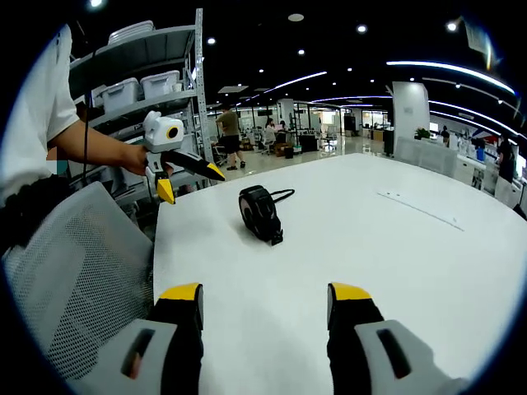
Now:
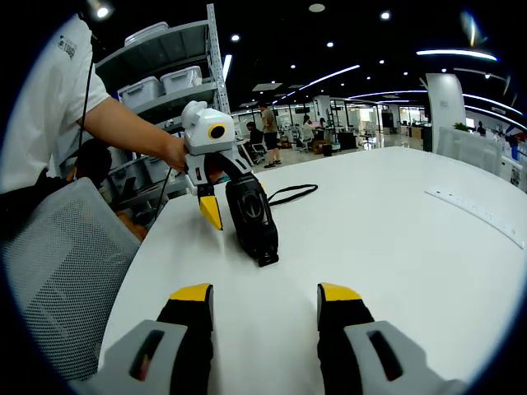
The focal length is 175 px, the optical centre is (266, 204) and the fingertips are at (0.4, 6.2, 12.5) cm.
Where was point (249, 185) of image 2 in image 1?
[261, 192]
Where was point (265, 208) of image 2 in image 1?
[273, 208]
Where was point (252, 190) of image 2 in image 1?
[265, 196]
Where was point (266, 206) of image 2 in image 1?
[273, 207]
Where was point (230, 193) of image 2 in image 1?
[249, 198]
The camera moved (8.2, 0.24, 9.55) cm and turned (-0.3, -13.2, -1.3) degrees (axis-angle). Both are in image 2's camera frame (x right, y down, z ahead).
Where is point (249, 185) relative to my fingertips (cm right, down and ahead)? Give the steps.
Match in image 1: (261, 192)
Lens distortion: small
Without the rotation = (261, 192) rotated by (0.3, 13.2, 1.3) degrees = (302, 191)
Disparity in x = 302 - 249 = 53 px
Pixels from centre = 302 - 266 = 36 px
Depth = (focal length * move right - pixels from centre * move ahead) / disparity = (175 * 8.2 - 36 * 9.55) / 53 = (1435 - 343.8) / 53 = 1091.2 / 53 = 20.6 cm
Right of the camera = (x - centre x) * depth / focal length = (249 - 266) * 20.6 / 175 = -2.0 cm
Down from the camera = (y - centre y) * depth / focal length = (185 - 204) * 20.6 / 175 = -2.2 cm
Offset = (right, down, depth) - fingertips = (-2.0, -2.2, 20.6) - (0.4, 6.2, 12.5) = (-2.4, -8.4, 8.1) cm
Between the fingers? no
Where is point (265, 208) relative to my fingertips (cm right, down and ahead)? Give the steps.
Match in image 1: (273, 208)
Lens distortion: small
Without the rotation = (273, 208) rotated by (0.3, 13.2, 1.3) degrees = (314, 208)
Disparity in x = 314 - 265 = 49 px
Pixels from centre = 314 - 266 = 48 px
Depth = (focal length * move right - pixels from centre * move ahead) / disparity = (175 * 8.2 - 48 * 9.55) / 49 = (1435 - 458.4) / 49 = 976.6 / 49 = 19.9 cm
Right of the camera = (x - centre x) * depth / focal length = (265 - 266) * 19.9 / 175 = -0.1 cm
Down from the camera = (y - centre y) * depth / focal length = (208 - 204) * 19.9 / 175 = 0.5 cm
Offset = (right, down, depth) - fingertips = (-0.1, 0.5, 19.9) - (0.4, 6.2, 12.5) = (-0.5, -5.7, 7.4) cm
Between the fingers? no
